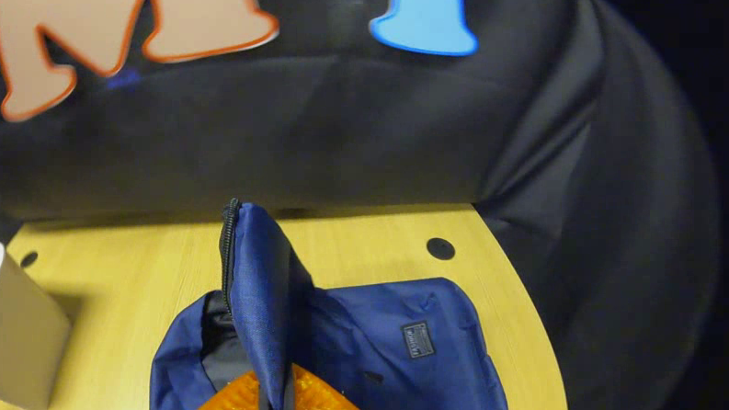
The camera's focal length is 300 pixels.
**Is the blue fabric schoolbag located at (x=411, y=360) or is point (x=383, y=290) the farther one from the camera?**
point (x=383, y=290)

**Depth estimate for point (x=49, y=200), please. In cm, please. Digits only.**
28.5

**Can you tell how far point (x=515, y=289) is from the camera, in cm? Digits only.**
47.0

